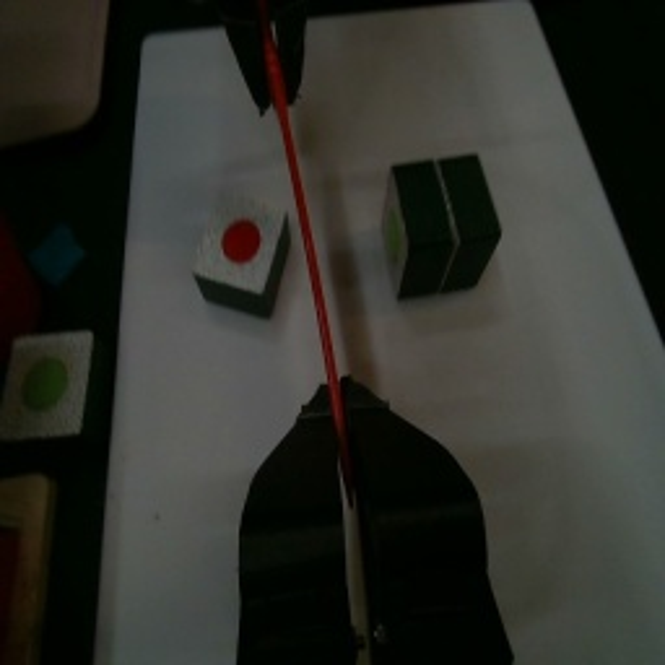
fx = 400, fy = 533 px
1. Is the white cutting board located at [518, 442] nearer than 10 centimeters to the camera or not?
no
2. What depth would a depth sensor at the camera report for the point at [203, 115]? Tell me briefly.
Depth: 23.6 centimeters.
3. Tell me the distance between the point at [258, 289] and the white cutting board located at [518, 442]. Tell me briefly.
roughly 12.6 centimeters
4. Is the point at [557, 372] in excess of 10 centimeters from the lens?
yes
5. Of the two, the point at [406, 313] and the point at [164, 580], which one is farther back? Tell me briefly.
Farther: the point at [406, 313]
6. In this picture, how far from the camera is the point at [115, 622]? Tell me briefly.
15.5 centimeters, roughly.
